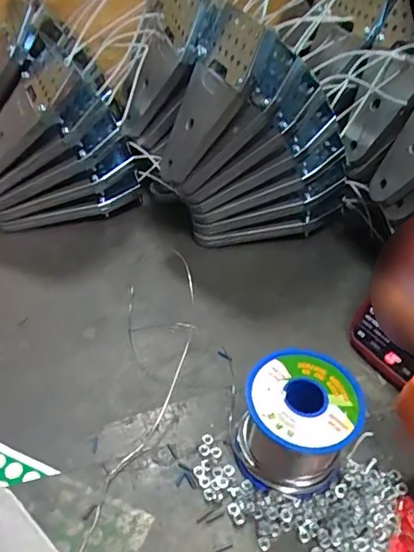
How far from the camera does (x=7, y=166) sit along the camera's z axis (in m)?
0.434

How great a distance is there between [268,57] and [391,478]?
0.984 ft

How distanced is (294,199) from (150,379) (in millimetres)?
210

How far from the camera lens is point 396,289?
14.36 inches

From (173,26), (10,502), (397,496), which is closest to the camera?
(10,502)

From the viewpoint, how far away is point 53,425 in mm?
333

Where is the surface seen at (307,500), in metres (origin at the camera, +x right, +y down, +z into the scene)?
(0.060, 0.133, 0.299)

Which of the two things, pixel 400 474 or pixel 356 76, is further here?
pixel 356 76

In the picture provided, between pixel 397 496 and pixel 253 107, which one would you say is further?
pixel 253 107

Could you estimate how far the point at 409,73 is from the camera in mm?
422

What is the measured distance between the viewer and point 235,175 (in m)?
0.431

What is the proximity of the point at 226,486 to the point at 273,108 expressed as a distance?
27.3 cm

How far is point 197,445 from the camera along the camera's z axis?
32.5 cm

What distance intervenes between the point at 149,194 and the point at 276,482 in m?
0.315

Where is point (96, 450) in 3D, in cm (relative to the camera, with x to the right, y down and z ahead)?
(-7.1, 11.2, 32.1)

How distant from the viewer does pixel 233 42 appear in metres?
0.392

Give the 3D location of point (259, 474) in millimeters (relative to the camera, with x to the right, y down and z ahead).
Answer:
(32, 122, 309)

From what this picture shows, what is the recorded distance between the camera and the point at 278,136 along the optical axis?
40.9 centimetres

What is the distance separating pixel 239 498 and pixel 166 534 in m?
0.047

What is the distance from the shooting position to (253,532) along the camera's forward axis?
0.945ft

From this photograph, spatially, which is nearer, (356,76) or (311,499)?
(311,499)

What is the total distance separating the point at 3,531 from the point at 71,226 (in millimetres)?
302

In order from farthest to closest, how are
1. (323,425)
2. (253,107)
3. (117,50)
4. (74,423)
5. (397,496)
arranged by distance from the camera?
(117,50) → (253,107) → (74,423) → (397,496) → (323,425)
